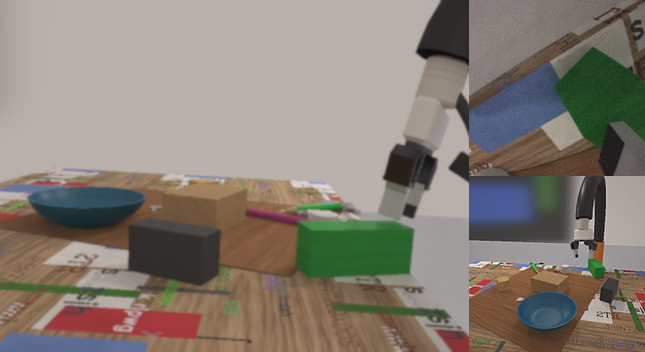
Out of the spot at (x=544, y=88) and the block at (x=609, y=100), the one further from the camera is the spot at (x=544, y=88).
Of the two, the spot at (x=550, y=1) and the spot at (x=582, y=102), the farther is the spot at (x=550, y=1).
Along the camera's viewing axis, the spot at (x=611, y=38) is 11cm out.
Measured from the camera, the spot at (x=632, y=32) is 12cm away.
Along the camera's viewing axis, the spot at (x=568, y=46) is 11cm out.
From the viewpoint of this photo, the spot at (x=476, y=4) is 77cm away.
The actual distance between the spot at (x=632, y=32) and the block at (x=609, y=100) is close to 7cm.
